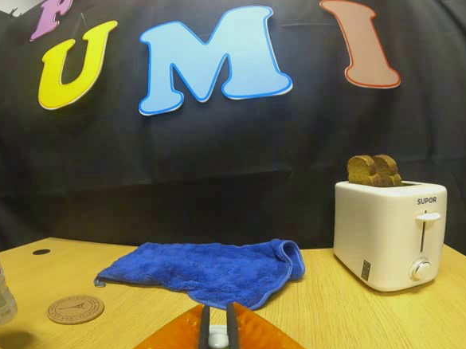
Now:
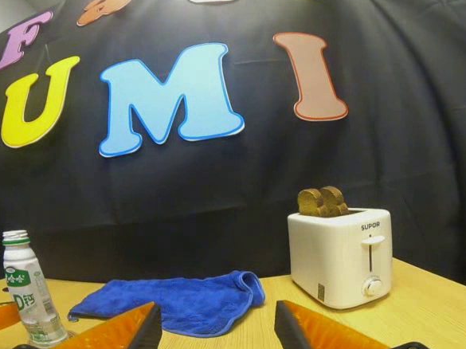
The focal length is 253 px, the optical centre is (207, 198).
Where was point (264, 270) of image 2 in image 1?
[305, 241]
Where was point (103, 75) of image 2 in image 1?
[143, 37]
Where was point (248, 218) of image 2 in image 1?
[294, 185]
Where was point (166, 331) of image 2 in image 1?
[197, 303]
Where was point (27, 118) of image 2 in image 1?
[64, 80]
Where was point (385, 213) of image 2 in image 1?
[442, 189]
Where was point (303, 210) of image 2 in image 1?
[353, 179]
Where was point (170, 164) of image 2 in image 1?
[213, 123]
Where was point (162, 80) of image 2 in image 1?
[205, 40]
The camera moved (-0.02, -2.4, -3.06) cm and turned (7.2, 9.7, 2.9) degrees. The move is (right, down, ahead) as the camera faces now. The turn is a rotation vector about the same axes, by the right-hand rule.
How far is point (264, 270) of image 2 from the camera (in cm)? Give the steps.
In image 1: (305, 241)
Lens distortion: too large to triangulate
Depth by eye ≈ 56.1 cm
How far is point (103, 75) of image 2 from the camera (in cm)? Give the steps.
In image 1: (143, 37)
Lens distortion: too large to triangulate
Depth by eye ≈ 56.2 cm
